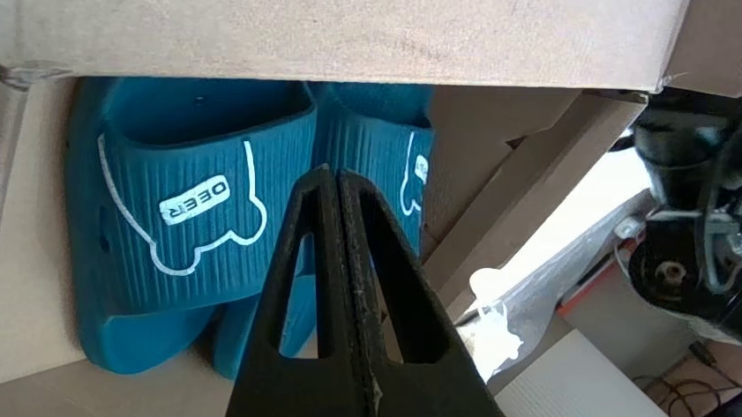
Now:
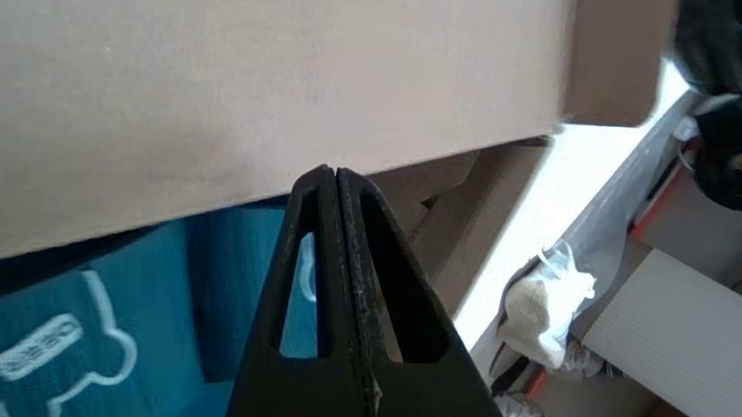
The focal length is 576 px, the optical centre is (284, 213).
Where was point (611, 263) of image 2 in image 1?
[536, 332]
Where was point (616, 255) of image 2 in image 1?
[541, 326]
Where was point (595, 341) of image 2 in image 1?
[504, 401]
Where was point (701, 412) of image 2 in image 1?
out of view
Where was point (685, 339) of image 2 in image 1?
out of view
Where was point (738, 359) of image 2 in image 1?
out of view
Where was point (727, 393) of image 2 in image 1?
out of view
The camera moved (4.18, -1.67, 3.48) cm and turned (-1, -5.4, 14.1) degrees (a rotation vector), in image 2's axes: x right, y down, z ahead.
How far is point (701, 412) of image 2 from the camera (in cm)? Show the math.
Match in image 1: out of view, so can't triangulate
Depth ~ 109.2 cm
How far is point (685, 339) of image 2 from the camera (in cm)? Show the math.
Match in image 1: out of view, so can't triangulate
Depth ~ 112.7 cm
